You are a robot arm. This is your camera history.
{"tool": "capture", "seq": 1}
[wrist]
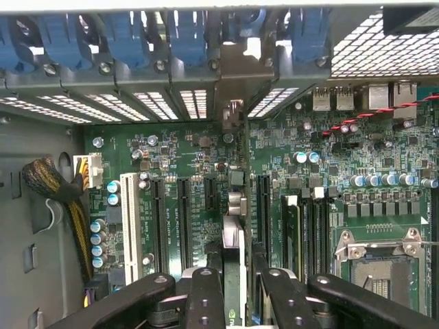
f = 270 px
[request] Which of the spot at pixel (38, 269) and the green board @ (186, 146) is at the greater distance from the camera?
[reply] green board @ (186, 146)
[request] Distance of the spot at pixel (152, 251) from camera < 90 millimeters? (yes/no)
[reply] no
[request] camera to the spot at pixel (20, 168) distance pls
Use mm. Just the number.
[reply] 145
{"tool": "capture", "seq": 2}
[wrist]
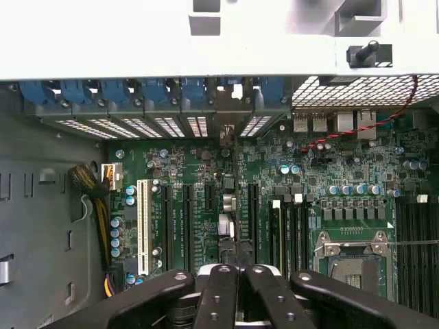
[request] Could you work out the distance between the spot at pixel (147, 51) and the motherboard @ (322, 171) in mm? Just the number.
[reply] 205
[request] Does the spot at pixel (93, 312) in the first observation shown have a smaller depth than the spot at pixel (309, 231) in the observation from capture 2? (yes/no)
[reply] yes
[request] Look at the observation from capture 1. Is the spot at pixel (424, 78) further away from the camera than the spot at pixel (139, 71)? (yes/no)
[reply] yes
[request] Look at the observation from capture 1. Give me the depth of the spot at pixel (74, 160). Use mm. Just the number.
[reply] 184
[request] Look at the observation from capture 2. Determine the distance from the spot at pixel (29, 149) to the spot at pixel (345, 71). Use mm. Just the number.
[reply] 171
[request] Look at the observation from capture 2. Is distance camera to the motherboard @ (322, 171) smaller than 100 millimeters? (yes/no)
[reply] no
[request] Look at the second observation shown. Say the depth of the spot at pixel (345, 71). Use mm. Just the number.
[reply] 112
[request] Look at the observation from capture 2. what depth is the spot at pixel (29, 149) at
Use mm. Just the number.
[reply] 155
